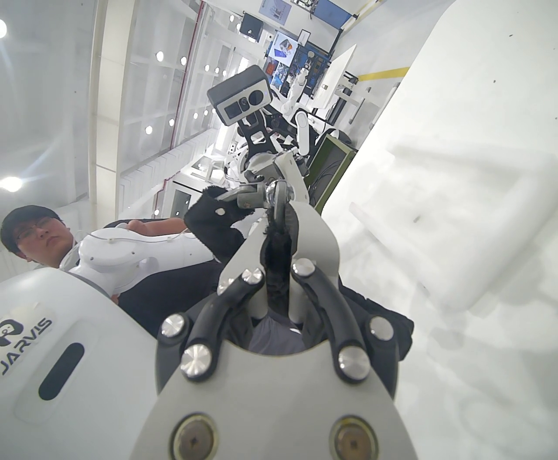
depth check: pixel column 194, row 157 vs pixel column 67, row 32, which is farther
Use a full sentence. Of pixel column 194, row 157 and pixel column 67, row 32, the one with the larger depth is pixel column 194, row 157.
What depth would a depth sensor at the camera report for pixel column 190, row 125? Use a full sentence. From the viewpoint of this photo, pixel column 190, row 125 is 574 cm away.
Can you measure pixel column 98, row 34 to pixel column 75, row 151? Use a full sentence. The actual distance between pixel column 98, row 34 and pixel column 75, row 151 is close to 172 cm.
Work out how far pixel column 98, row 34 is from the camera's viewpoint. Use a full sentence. Pixel column 98, row 34 appears at a camera distance of 248 cm.
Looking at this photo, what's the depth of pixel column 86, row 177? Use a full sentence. The z-distance from the camera to pixel column 86, row 177 is 348 cm.
